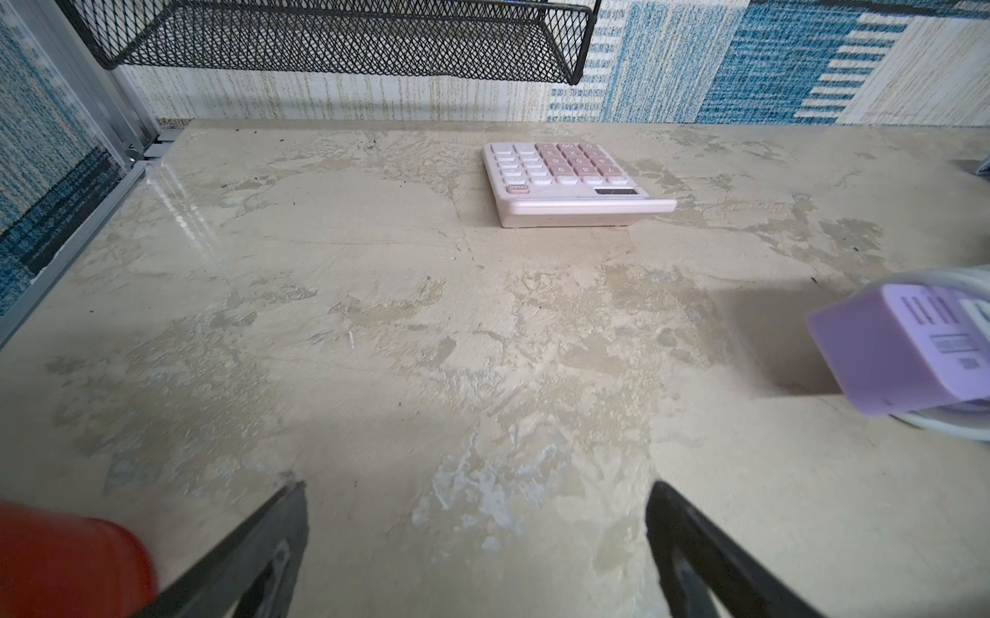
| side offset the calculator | Right by 0.061 meters. |
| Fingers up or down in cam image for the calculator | Up. |
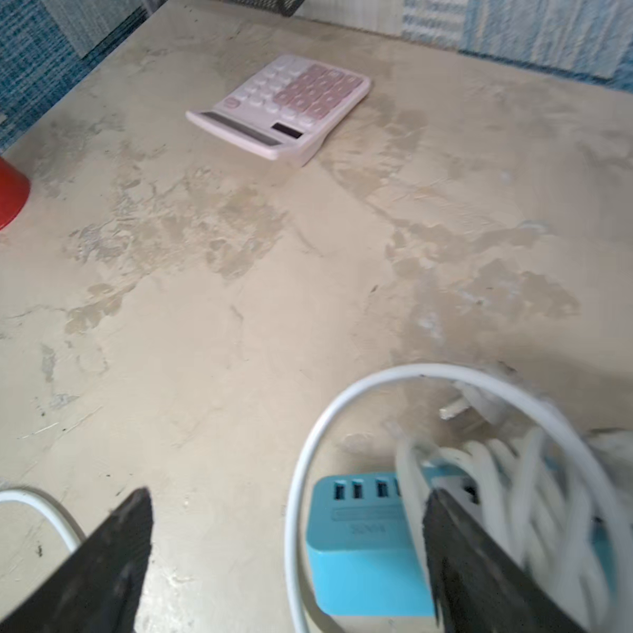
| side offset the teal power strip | Right by 0.031 meters. |
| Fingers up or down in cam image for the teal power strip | Down. |
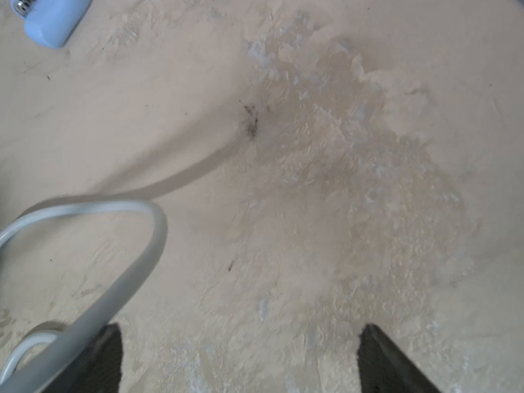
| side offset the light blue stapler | Left by 0.147 meters. |
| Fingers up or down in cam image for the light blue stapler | Up. |
